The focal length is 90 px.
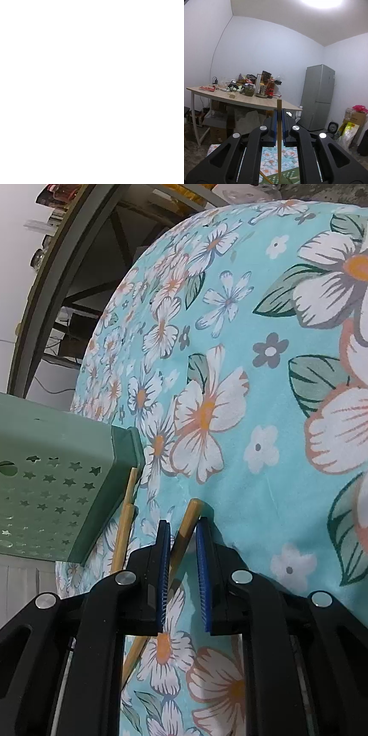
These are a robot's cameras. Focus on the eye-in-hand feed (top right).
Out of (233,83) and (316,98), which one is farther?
(316,98)

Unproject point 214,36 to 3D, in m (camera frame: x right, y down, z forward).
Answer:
(-1.441, -1.255, 1.297)

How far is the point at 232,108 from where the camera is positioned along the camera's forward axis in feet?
4.900

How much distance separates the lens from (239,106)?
1.550 meters

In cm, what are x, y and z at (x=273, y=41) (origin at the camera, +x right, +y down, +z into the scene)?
(-6.5, -131.8, 202.9)

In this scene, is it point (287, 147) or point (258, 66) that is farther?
point (258, 66)

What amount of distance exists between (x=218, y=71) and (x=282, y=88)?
1.652 m

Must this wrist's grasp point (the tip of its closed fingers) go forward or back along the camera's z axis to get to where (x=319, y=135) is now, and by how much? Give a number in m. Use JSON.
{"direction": "back", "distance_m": 0.066}

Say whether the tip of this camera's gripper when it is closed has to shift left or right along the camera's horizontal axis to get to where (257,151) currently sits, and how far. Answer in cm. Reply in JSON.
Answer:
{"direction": "left", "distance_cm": 1.9}

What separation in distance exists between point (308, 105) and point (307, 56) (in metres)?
1.434

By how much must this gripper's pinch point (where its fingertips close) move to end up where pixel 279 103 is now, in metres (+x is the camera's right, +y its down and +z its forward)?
(0.000, -0.016, -0.006)

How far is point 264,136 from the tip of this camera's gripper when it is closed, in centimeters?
6.0

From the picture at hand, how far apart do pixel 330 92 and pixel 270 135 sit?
7.506 feet

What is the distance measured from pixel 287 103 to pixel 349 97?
1.678 metres

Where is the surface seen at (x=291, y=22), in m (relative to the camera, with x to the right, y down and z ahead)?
(0.430, -2.020, 1.889)

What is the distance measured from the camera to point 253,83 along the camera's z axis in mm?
1752

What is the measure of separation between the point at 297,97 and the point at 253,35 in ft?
6.852

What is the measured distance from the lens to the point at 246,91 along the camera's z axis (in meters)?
1.041

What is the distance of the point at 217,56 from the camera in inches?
66.19

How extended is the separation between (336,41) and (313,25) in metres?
1.003

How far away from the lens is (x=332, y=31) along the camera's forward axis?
170.1 cm

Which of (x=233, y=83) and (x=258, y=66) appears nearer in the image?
(x=233, y=83)

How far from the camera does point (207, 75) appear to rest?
1.560 m

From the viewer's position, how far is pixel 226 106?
150.6 centimetres

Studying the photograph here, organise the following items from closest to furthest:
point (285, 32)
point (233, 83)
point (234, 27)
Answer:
1. point (233, 83)
2. point (234, 27)
3. point (285, 32)

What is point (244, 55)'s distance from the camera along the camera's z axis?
1868 mm

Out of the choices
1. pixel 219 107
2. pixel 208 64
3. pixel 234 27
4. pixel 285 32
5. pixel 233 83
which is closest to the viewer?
pixel 233 83
